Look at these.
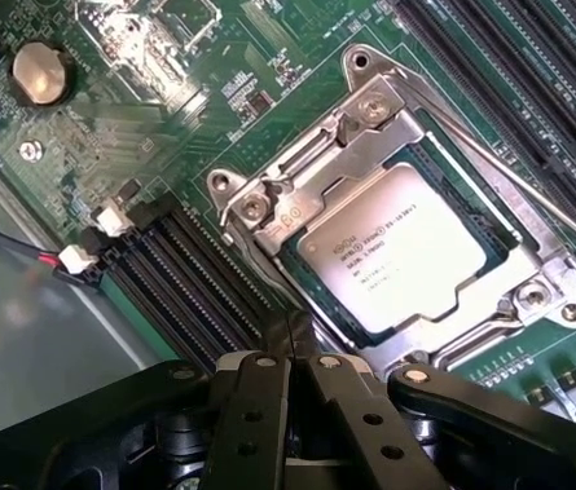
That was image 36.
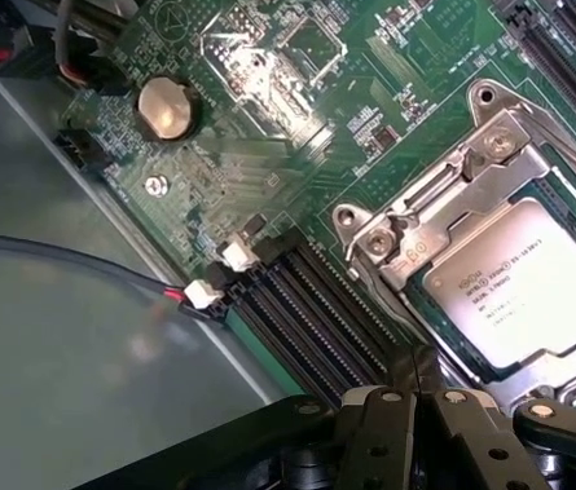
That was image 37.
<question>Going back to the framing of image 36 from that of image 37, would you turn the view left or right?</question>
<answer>Right</answer>
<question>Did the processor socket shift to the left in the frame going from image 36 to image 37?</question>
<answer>No</answer>
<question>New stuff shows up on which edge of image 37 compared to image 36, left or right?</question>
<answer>Left</answer>
